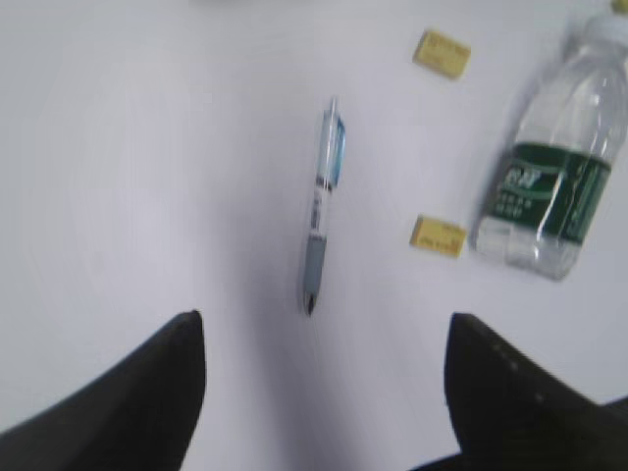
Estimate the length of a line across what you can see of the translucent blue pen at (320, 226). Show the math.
Physical size ≈ 13.6 cm
Edge pixels: (309, 314), (337, 109)
Apparent size = √((337 − 309)² + (314 − 109)²) = 207 px
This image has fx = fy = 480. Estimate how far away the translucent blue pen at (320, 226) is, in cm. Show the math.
Distance = focal length × physical size / apparent size = 480 × 13.6 / 207 = 31.5 cm
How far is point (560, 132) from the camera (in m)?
0.289
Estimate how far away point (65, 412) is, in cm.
7.6
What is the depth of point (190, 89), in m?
0.298
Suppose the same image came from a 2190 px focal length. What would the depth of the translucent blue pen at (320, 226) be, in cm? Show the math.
Distance = focal length × physical size / apparent size = 2190 × 13.6 / 207 = 143.9 cm
